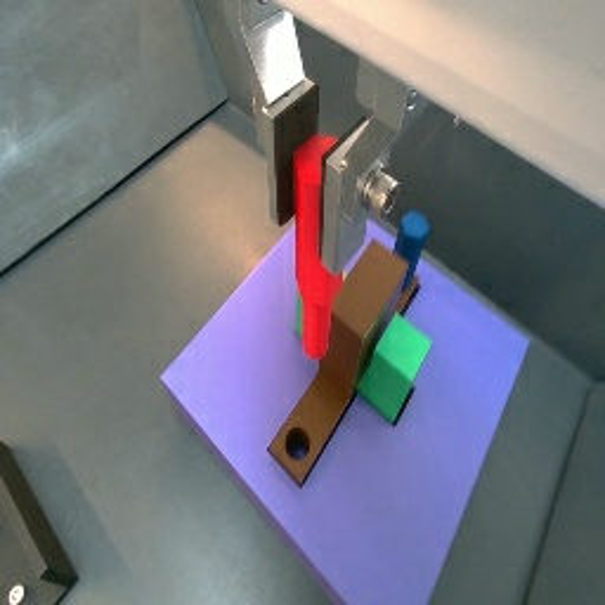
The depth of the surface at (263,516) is 302 mm.
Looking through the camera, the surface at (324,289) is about 174 mm away.
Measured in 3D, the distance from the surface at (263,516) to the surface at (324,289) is 191 mm.
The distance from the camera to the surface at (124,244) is 434 mm.
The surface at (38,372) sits 360 mm from the camera.
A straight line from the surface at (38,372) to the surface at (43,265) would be 106 mm long.
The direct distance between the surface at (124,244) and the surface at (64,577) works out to 264 mm.
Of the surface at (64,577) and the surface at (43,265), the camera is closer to the surface at (64,577).
